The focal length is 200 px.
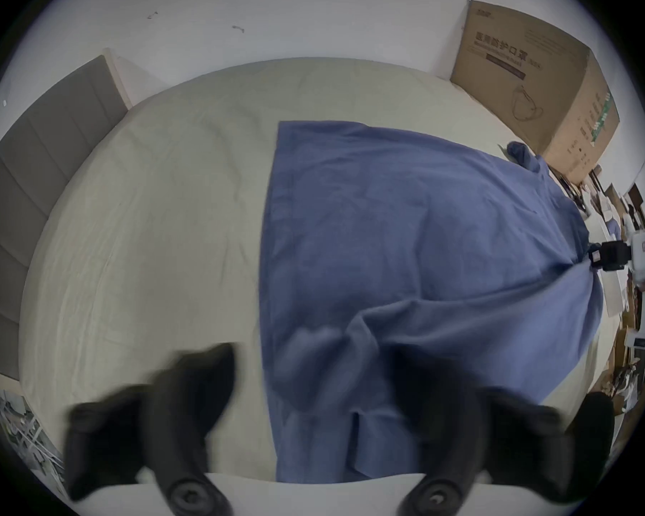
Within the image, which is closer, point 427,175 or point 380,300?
point 380,300

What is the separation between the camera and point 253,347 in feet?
0.404

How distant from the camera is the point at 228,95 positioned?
31.2cm

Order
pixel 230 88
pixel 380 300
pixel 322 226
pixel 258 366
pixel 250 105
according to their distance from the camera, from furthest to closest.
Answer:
pixel 230 88 → pixel 250 105 → pixel 322 226 → pixel 380 300 → pixel 258 366

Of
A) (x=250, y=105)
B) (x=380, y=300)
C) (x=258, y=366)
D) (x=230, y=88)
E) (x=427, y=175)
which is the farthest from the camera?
(x=230, y=88)

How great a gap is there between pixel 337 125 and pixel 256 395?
30.6 cm

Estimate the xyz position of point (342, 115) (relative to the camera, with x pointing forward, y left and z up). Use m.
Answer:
(0.253, -0.031, 0.210)

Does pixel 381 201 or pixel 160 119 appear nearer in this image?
pixel 381 201

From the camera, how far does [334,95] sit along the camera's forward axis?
296 mm

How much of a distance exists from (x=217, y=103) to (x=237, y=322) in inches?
16.50

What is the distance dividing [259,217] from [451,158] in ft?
0.860

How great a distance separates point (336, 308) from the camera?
136 millimetres

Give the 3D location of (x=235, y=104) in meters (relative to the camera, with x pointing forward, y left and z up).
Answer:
(0.282, 0.157, 0.285)

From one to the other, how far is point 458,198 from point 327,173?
14.8 centimetres

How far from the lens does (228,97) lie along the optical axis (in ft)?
1.000

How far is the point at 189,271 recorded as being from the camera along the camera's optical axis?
14.4 centimetres

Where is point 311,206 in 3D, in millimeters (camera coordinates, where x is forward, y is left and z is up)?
(172, 9, 45)

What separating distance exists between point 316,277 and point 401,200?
11.1 cm

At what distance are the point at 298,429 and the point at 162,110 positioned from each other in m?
0.683

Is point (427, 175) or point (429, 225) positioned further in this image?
point (427, 175)

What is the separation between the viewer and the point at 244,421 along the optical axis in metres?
0.101

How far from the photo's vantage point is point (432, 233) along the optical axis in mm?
166

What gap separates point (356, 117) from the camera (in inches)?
9.94
